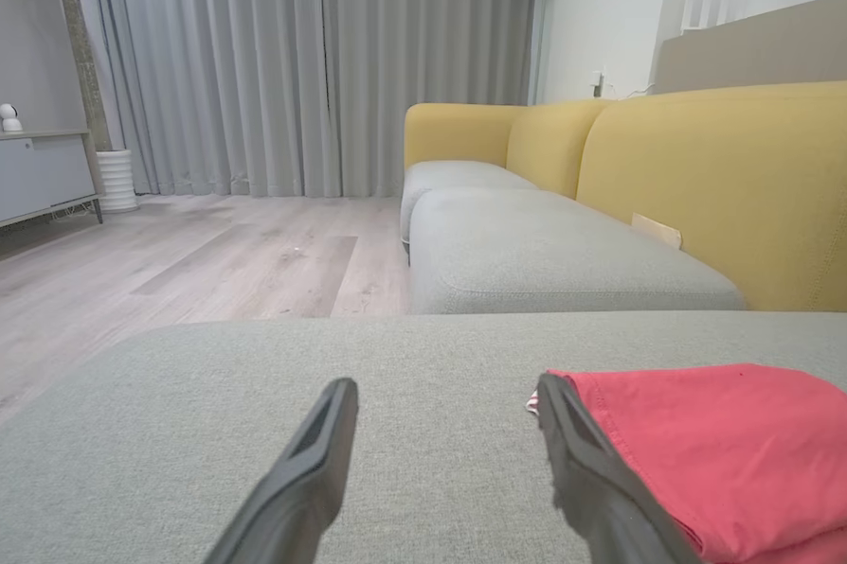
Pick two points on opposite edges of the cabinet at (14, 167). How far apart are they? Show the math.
Actual span ≈ 32.0 cm
Edges: (8, 138), (25, 214)
Apparent span = √((25 − 8)² + (214 − 138)²) = 78 px
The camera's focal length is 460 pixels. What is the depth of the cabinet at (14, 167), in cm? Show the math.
Distance = focal length × actual span / apparent span = 460 × 32.0 / 78 = 188.7 cm
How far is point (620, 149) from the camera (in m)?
1.358
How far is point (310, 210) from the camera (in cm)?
313.7
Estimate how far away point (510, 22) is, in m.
3.289
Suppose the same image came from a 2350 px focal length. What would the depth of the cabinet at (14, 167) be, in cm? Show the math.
Distance = focal length × actual span / apparent span = 2350 × 32.0 / 78 = 964.1 cm
